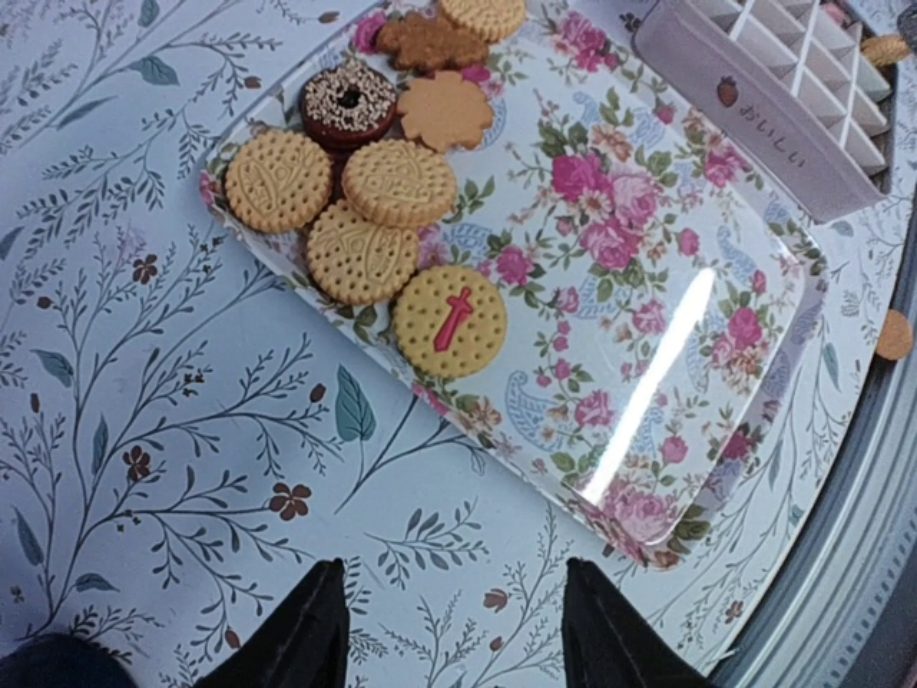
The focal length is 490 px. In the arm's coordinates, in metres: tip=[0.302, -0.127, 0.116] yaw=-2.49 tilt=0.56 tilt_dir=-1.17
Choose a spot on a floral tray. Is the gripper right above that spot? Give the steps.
Floral tray: at (664, 301)
Spot straight below the gripper: (416, 482)
Gap right in the picture ≈ 0.122 m
Gap up in the picture ≈ 0.082 m
Picture right, in the arm's axes = (cos(yaw), sin(yaw)) = (cos(-2.49), sin(-2.49)) = (-0.795, -0.606)
Picture up, in the arm's axes = (-sin(yaw), cos(yaw)) = (0.606, -0.795)
Move = gap right * picture right + gap up * picture up = 0.122 * (-0.795, -0.606) + 0.082 * (0.606, -0.795) = (-0.047, -0.139) m
New position = tip + move = (0.302, -0.127) + (-0.047, -0.139) = (0.255, -0.266) m
Length of the move = sqrt((-0.047)^2 + (-0.139)^2) = 0.147 m
Lined up (within 0.02 m)? 0.147 >= 0.02, so no
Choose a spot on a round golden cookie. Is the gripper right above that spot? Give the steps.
Round golden cookie: at (278, 178)
Spot straight below the gripper: (416, 482)
Gap right in the picture ≈ -0.062 m
Gap up in the picture ≈ 0.129 m
Picture right, in the arm's axes = (cos(yaw), sin(yaw)) = (cos(-2.49), sin(-2.49)) = (-0.795, -0.606)
Picture up, in the arm's axes = (-sin(yaw), cos(yaw)) = (0.606, -0.795)
Move = gap right * picture right + gap up * picture up = -0.062 * (-0.795, -0.606) + 0.129 * (0.606, -0.795) = (0.127, -0.065) m
New position = tip + move = (0.302, -0.127) + (0.127, -0.065) = (0.429, -0.192) m
Length of the move = sqrt(0.127^2 + (-0.065)^2) = 0.143 m
Lined up (within 0.02 m)? 0.143 >= 0.02, so no
